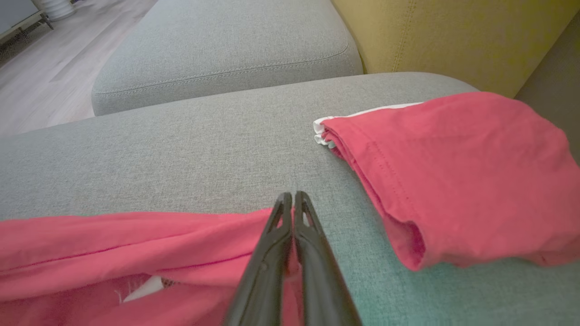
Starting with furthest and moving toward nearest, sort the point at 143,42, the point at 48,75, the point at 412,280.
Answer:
the point at 48,75, the point at 143,42, the point at 412,280

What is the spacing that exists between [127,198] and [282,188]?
0.129 metres

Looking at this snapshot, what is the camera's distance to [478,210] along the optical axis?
0.116m

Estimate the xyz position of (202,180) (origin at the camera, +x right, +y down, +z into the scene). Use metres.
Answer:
(-0.074, 0.000, 0.188)

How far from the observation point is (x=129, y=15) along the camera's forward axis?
185.0cm

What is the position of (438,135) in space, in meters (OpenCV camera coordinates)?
(0.101, -0.031, 0.150)

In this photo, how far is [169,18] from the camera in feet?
1.649

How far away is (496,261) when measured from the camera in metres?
0.136

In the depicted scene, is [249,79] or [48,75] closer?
[249,79]

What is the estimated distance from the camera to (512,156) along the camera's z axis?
0.146 meters

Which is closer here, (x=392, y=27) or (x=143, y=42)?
(x=392, y=27)

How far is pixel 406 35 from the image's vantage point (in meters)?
0.340

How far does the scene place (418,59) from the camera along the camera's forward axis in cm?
35.7

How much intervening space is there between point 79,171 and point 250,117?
0.174 meters

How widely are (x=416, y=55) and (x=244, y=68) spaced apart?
28.6 cm

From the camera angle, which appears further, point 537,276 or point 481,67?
point 481,67

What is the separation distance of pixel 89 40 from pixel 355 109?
7.495ft

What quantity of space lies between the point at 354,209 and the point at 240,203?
8.5 cm

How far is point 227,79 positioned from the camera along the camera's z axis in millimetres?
394

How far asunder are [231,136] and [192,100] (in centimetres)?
12.4

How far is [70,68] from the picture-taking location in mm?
1322

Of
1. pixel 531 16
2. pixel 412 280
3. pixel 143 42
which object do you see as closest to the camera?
pixel 412 280

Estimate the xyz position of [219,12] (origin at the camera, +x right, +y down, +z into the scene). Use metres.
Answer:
(-0.155, -0.368, 0.478)
